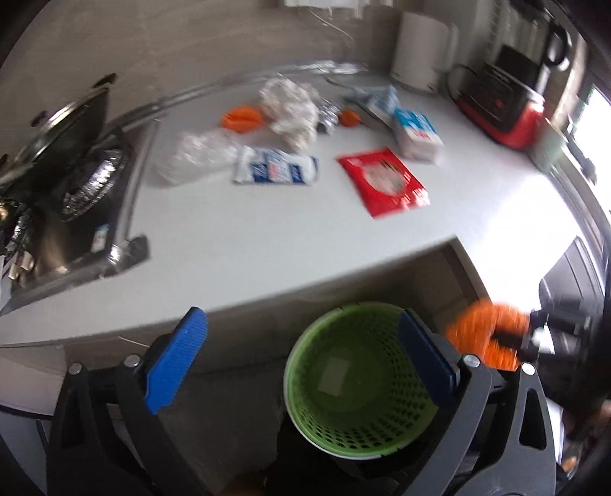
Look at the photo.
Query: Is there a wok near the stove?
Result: Yes, on the left.
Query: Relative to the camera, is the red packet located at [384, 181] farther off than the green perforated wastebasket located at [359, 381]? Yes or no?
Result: No
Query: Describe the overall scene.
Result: This is a kitchen with a pale countertop holding crumpled plastic, wrappers and other packaging. A stove is on the left, appliances stand at the back right, and a basket sits below the counter's edge. Two gripper fingers with blue pads reach in from the bottom of the view.
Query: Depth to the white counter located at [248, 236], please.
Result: About 258 mm
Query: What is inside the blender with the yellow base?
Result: The base is red, not yellow, and the jug's contents aren't clear.
